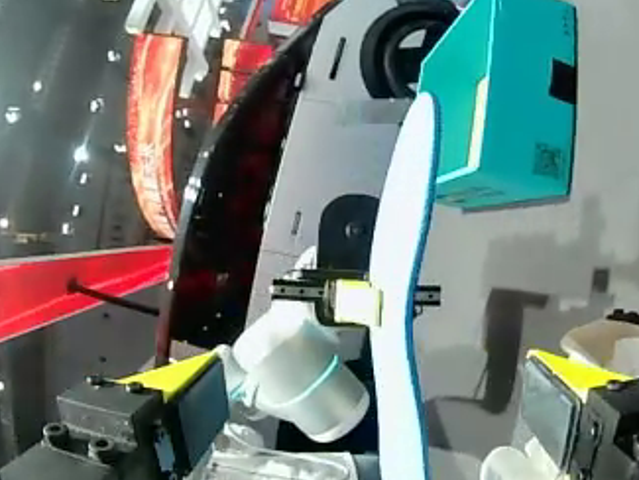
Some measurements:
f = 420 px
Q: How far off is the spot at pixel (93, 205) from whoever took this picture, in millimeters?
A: ~5889 mm
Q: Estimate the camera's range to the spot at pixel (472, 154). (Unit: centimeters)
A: ~81 cm
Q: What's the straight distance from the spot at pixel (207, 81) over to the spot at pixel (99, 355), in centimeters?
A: ~489 cm
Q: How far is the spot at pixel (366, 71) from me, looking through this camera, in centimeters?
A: ~274 cm
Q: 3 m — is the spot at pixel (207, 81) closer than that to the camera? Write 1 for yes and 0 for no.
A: 0
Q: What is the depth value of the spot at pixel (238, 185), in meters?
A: ~2.77 m
